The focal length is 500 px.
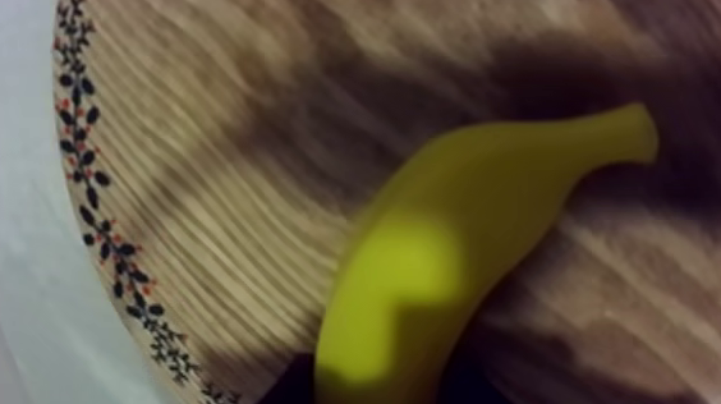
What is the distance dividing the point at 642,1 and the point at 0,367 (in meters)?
0.40

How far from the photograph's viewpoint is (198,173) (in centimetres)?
16.2

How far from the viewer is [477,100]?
0.12 m

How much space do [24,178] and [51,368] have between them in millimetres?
144

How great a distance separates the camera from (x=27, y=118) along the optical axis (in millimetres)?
195

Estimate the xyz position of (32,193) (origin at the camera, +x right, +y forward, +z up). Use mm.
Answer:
(-169, 214, 6)

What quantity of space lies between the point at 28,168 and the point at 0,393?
181 millimetres

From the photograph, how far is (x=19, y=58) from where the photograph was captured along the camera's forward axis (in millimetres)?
183

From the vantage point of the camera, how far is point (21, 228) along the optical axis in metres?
0.23

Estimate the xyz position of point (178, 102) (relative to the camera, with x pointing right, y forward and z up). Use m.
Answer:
(-0.060, 0.155, 0.033)

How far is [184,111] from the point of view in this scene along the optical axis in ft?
0.51

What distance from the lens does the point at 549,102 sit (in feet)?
0.37

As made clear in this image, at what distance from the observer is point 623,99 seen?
104 millimetres

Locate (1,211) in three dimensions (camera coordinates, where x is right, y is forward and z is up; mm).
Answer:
(-210, 234, -4)

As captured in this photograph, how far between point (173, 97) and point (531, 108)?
11.2 cm

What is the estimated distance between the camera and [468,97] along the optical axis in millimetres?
120
